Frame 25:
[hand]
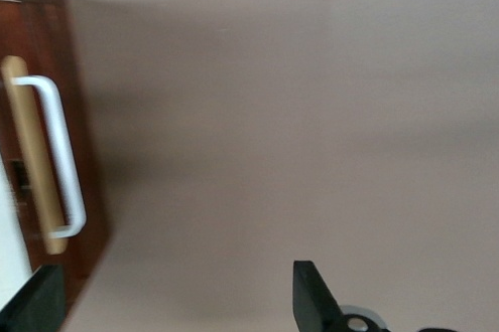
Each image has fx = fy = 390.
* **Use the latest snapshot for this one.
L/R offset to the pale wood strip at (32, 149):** 6 inches to the left.
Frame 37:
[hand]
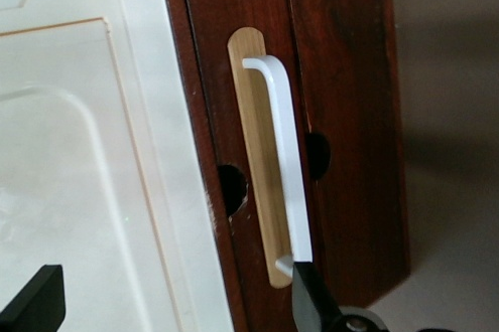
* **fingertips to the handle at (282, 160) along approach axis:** 4 inches.
